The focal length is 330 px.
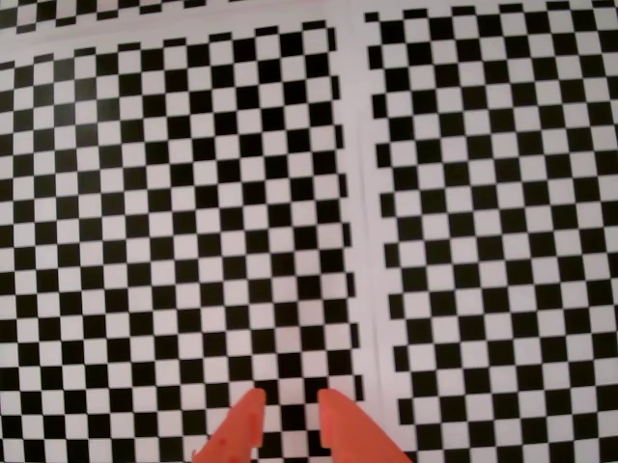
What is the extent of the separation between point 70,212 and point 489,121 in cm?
11.3

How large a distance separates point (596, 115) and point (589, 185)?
0.74 inches

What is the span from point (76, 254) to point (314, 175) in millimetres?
67

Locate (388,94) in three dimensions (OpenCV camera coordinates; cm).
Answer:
(2.1, -3.7, 8.8)

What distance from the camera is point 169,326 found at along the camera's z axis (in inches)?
3.50

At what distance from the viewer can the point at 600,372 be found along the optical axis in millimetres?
84

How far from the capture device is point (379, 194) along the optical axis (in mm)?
87

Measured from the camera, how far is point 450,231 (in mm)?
87

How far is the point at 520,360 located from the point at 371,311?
40 millimetres

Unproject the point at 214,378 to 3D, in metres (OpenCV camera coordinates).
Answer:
(-0.024, 0.037, 0.088)

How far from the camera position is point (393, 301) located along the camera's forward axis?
0.09m

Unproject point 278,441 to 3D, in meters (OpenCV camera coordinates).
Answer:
(-0.007, 0.053, 0.087)

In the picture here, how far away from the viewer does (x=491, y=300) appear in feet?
0.28

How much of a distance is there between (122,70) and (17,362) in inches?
3.30

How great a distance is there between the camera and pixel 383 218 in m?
0.09

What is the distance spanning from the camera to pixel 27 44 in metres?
0.09

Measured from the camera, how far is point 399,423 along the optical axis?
0.279ft
